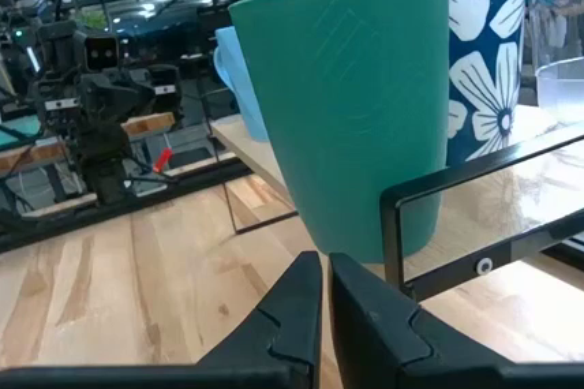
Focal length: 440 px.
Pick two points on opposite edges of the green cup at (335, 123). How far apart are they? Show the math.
Actual size ≈ 6.4 cm
Edges: (271, 139), (446, 98)
Size in the image = √((446 − 271)² + (139 − 98)²) = 180 px
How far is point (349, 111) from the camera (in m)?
0.145
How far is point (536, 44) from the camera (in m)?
0.235
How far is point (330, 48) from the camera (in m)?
0.135
